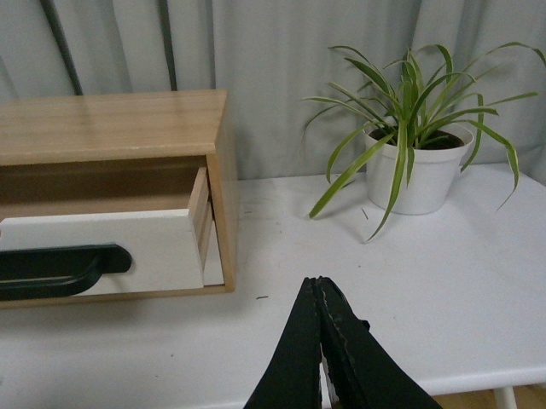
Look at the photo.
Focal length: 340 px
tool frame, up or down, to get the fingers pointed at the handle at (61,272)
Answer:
down
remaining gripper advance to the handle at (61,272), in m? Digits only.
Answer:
0.116
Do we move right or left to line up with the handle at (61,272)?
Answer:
left
